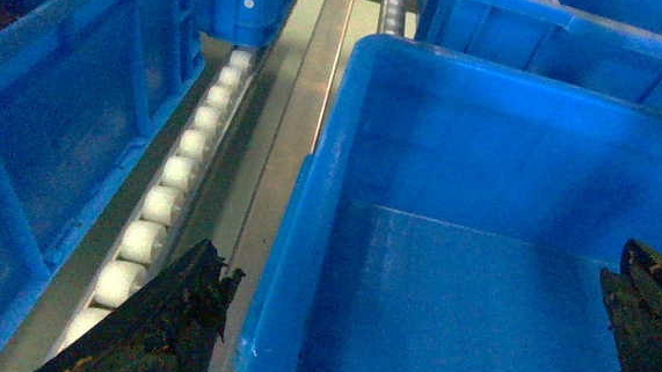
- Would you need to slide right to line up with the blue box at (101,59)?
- Nope
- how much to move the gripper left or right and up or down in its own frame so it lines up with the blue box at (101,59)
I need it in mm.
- Left by 188 millimetres, then down by 31 millimetres
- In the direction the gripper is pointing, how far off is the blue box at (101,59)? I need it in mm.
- 216 millimetres
